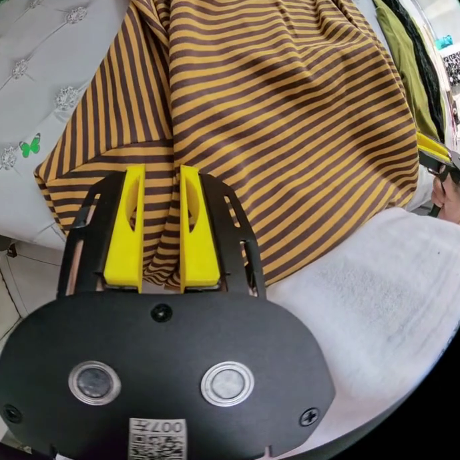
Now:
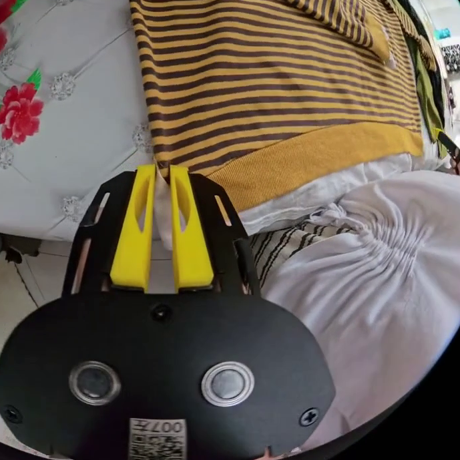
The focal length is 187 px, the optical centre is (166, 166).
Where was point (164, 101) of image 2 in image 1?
moved
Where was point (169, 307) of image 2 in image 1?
on the gripper
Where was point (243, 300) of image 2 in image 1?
on the gripper
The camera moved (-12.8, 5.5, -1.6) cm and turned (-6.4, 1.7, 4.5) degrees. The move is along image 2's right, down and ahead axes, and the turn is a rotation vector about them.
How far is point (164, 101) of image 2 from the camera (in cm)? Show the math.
Match in image 1: it moved, so can't triangulate
Depth ≈ 17.0 cm
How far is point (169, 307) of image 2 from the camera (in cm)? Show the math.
Match in image 1: it moves with the camera, so can't triangulate
Depth ≈ 4.7 cm
